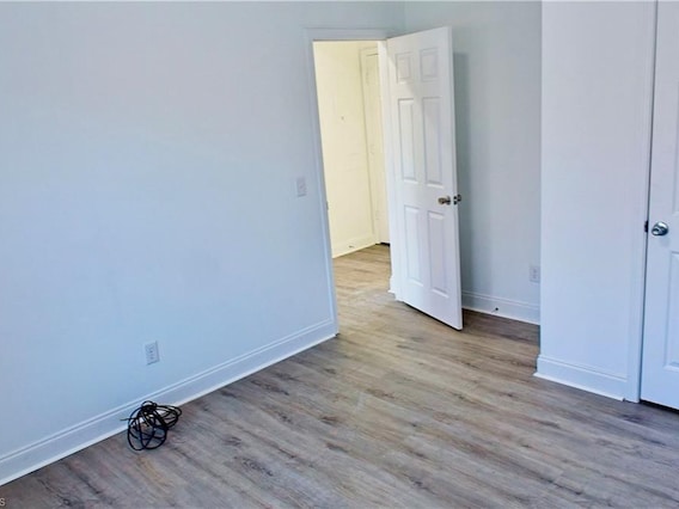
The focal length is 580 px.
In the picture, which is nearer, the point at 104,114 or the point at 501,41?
the point at 104,114

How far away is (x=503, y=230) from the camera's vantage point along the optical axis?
13.2ft

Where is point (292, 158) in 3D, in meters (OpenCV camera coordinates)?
(-0.30, -0.60, 3.62)

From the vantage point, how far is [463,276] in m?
4.38

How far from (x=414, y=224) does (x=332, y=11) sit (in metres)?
1.53

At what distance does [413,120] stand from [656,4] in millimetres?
1710

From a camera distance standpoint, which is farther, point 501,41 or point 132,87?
point 501,41

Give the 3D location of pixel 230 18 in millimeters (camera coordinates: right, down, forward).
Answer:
(-608, -1312, 3208)

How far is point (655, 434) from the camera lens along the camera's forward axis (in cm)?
263

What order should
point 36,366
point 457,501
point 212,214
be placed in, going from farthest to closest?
point 212,214
point 36,366
point 457,501

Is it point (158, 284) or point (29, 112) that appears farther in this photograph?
point (158, 284)

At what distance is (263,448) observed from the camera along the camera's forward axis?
2.80 metres

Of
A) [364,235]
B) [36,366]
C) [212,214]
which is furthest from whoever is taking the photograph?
[364,235]

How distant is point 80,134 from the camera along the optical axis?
2739 mm

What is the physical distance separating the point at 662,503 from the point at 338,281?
11.2 ft

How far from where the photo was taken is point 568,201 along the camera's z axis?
2.93m

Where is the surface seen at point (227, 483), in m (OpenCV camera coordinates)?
(-0.50, 1.01, 2.56)

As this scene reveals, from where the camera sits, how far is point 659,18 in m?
2.46

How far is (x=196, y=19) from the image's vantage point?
308 centimetres

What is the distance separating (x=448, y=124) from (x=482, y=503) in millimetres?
2262

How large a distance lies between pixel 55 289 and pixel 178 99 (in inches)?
45.3

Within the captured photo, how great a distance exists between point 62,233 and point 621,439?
2.75 metres

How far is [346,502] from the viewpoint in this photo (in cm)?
236
